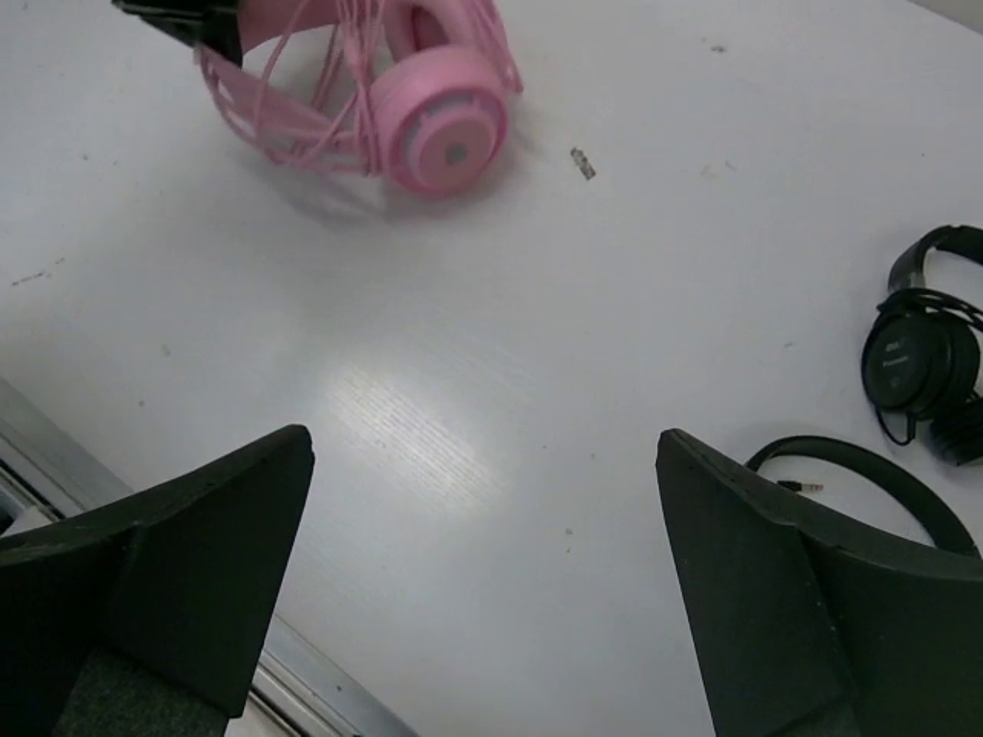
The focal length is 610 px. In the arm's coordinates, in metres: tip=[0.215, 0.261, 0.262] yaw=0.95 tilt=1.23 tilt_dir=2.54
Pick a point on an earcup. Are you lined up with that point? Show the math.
Earcup: at (438, 103)
Where the gripper would land if lowered straight down: (513, 531)
Error right in the picture ~ -0.044 m
Error up in the picture ~ 0.245 m
Picture right, in the arm's axes = (cos(yaw), sin(yaw)) = (cos(0.95), sin(0.95)) = (0.582, 0.813)
Picture up, in the arm's axes = (-sin(yaw), cos(yaw)) = (-0.813, 0.582)
Move = error right * picture right + error up * picture up = -0.044 * (0.582, 0.813) + 0.245 * (-0.813, 0.582) = (-0.225, 0.107) m
New position = tip + move = (0.215, 0.261) + (-0.225, 0.107) = (-0.010, 0.368) m
Length of the move = sqrt((-0.225)**2 + 0.107**2) = 0.249 m
Lined up (within 0.02 m)? 0.249 >= 0.02, so no
